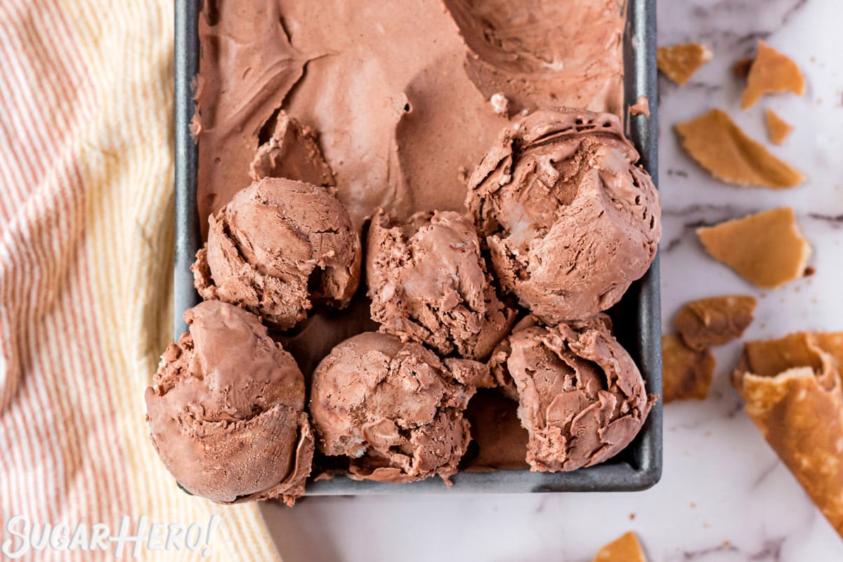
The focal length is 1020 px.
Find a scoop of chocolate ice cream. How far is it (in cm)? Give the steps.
Position in the image: (565, 211)
Edge pixels: (544, 110), (587, 316)
Span in pixels = √((587 - 544)² + (316 - 110)²) = 210 px
Physical span ≈ 5.5 cm
Depth = focal length · physical span / span in pixels = 1020 · 5.5 / 210 = 26.7 cm
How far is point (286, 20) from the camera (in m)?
0.295
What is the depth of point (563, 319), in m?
0.271
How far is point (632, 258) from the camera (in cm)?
26.3
